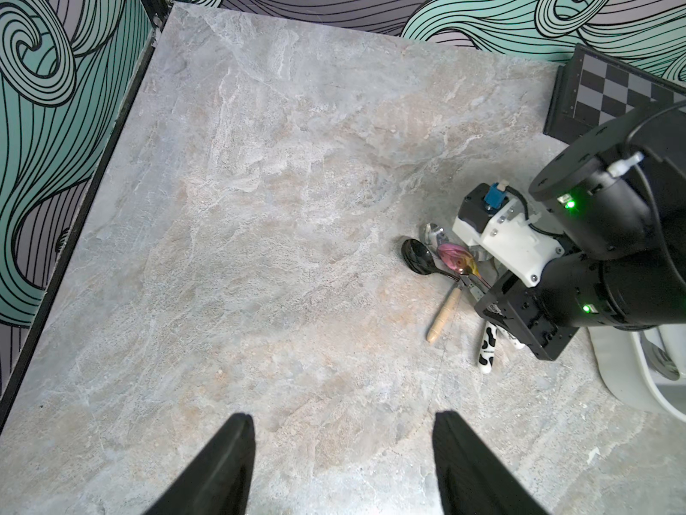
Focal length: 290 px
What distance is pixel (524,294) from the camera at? It's about 25.3 cm away.
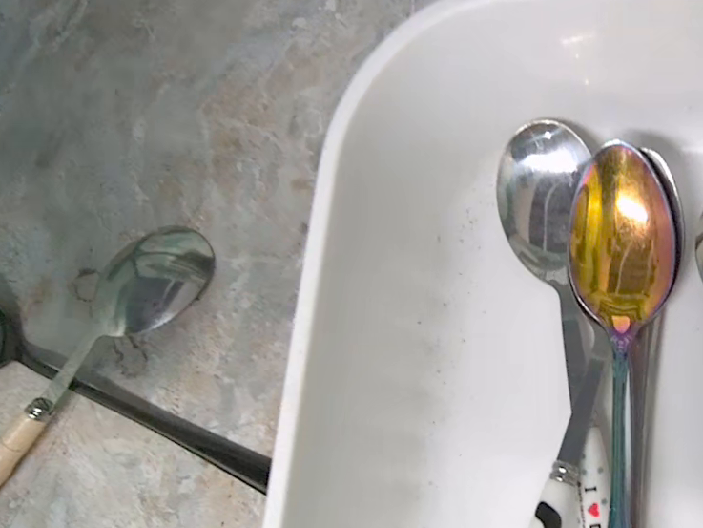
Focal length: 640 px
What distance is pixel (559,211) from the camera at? It's about 20.8 cm away.
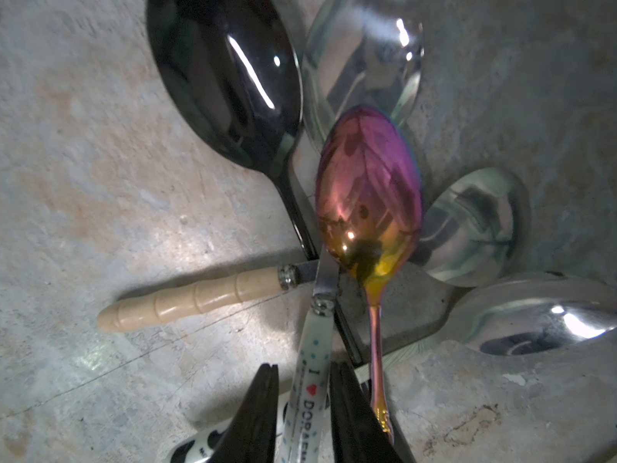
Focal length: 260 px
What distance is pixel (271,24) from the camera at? It's about 7.5 cm away.
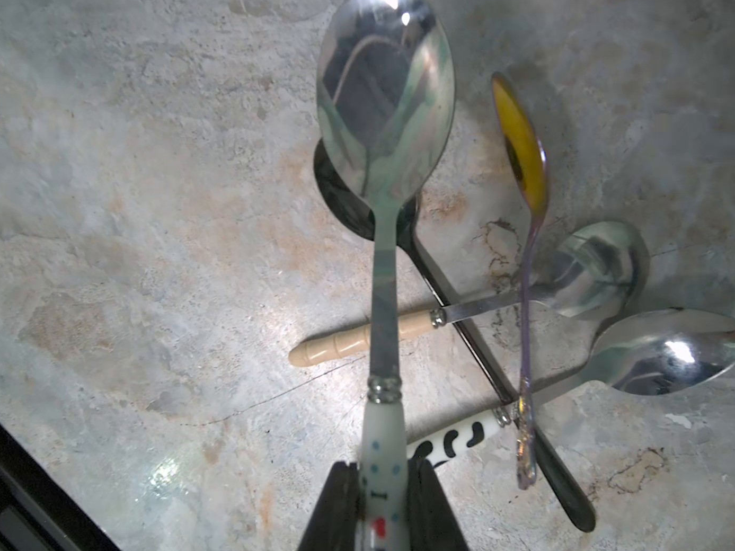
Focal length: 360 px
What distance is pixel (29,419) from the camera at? It's about 21.8 cm away.
